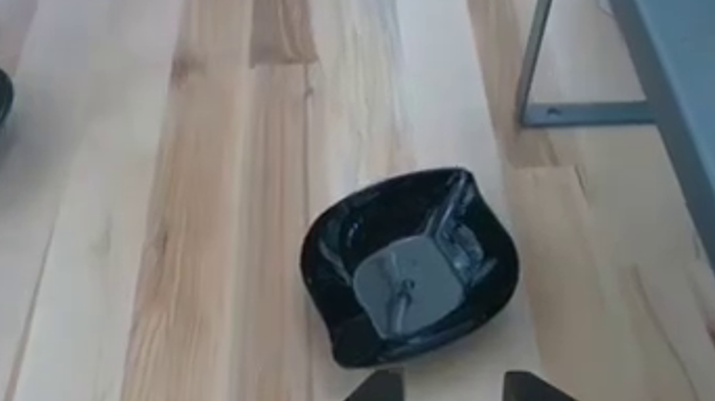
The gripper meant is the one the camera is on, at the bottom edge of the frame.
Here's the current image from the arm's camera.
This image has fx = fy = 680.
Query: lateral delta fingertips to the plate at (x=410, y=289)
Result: left by 4 mm
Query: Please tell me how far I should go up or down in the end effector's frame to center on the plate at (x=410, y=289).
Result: down by 51 mm
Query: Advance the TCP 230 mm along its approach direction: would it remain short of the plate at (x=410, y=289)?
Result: no
